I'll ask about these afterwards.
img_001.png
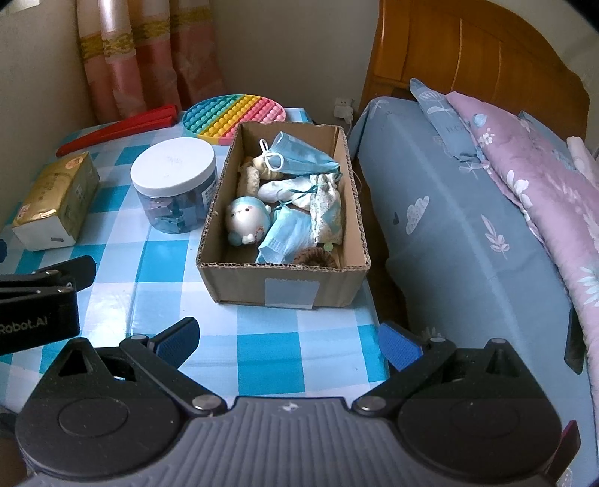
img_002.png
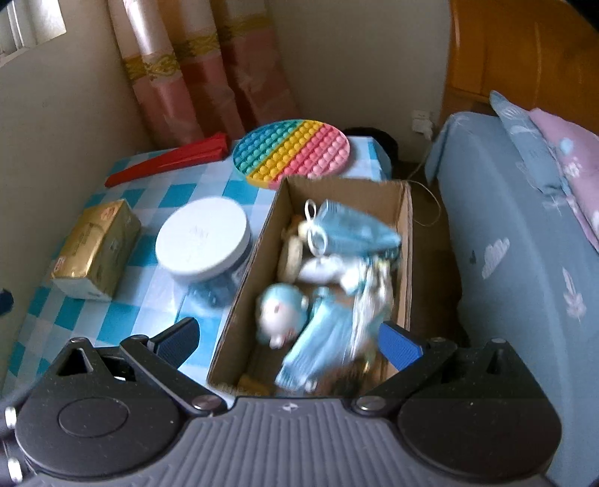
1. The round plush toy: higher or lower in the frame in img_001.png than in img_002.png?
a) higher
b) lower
a
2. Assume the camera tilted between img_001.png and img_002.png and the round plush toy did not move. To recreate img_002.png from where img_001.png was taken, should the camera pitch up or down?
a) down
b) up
b
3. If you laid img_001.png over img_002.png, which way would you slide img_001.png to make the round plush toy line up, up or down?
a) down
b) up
a
